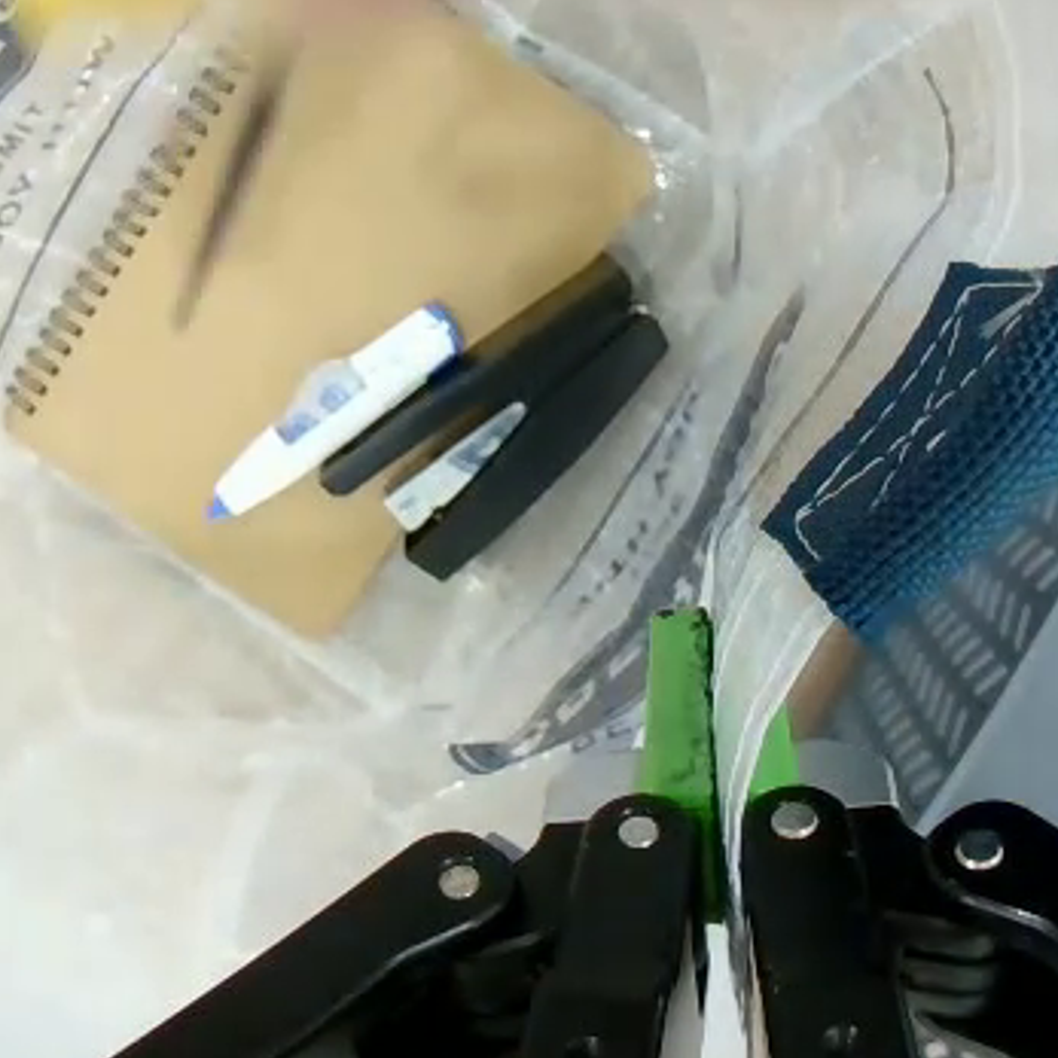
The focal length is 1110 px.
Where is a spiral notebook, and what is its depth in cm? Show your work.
Location: (431, 172)
Opposite edges: (144, 528), (488, 40)
Apparent size = √((488 − 144)² + (528 − 40)²) = 597 px
True size ≈ 14.2 cm
Distance = focal length × true size / apparent size = 1110 × 14.2 / 597 = 26.4 cm
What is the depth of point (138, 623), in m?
0.268
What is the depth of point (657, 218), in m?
0.245
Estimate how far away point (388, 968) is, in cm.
8.7
